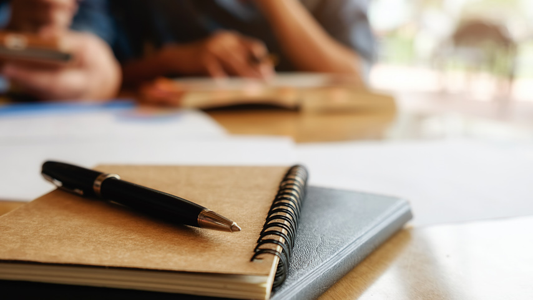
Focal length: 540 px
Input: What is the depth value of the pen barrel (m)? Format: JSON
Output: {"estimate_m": 0.325}
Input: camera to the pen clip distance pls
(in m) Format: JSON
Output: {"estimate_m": 0.401}
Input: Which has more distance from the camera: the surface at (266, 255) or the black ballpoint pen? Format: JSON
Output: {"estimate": "black ballpoint pen"}
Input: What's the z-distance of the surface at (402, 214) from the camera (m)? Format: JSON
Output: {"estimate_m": 0.399}
